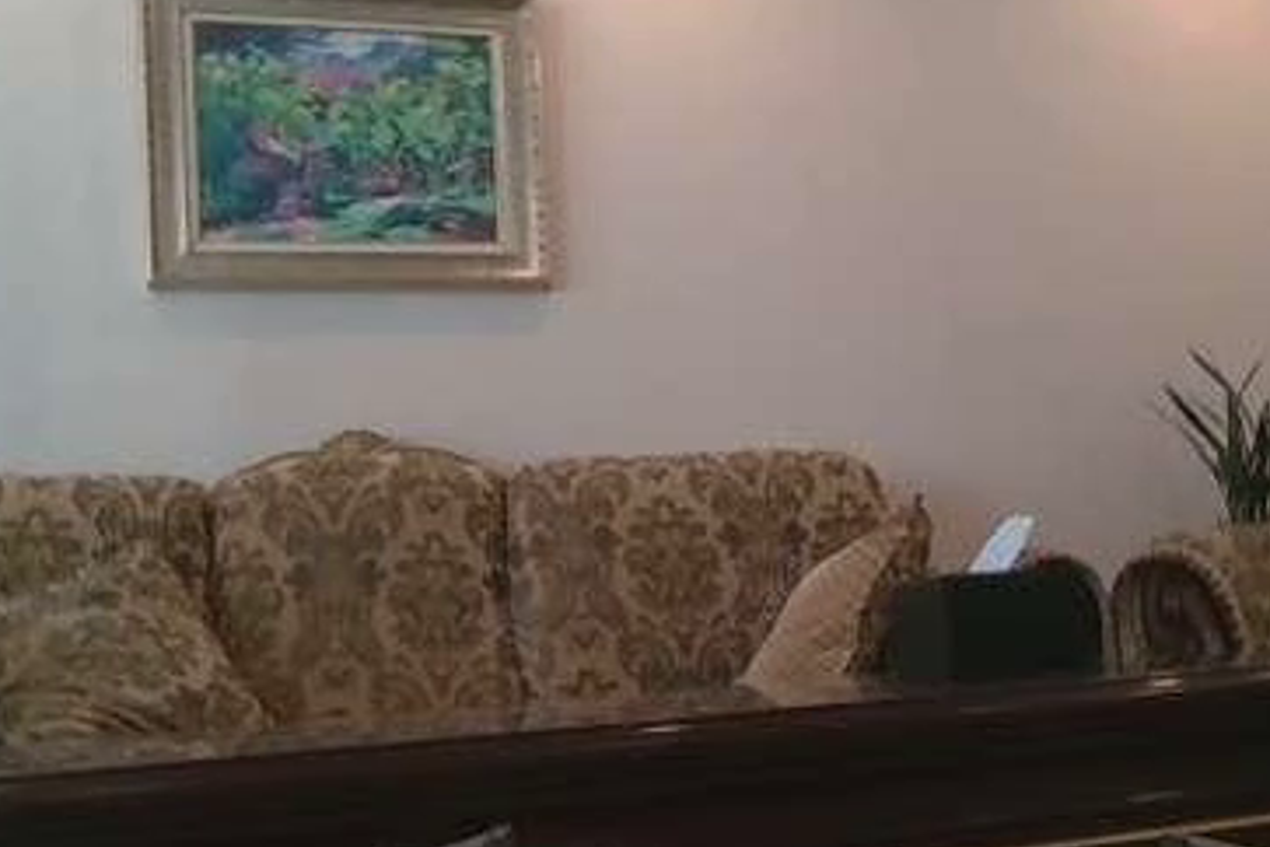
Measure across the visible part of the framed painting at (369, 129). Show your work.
Real size ≈ 80.0 cm
Edge pixels: (148, 129), (544, 129)
Apparent size = 544 - 148 = 396 px
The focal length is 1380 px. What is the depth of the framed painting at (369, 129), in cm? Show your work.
Depth = focal length × real size / apparent size = 1380 × 80.0 / 396 = 278.8 cm
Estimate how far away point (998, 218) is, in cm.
330.6
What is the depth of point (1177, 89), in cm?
349.1
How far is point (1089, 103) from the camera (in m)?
3.414
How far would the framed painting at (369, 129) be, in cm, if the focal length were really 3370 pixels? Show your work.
Depth = focal length × real size / apparent size = 3370 × 80.0 / 396 = 680.8 cm
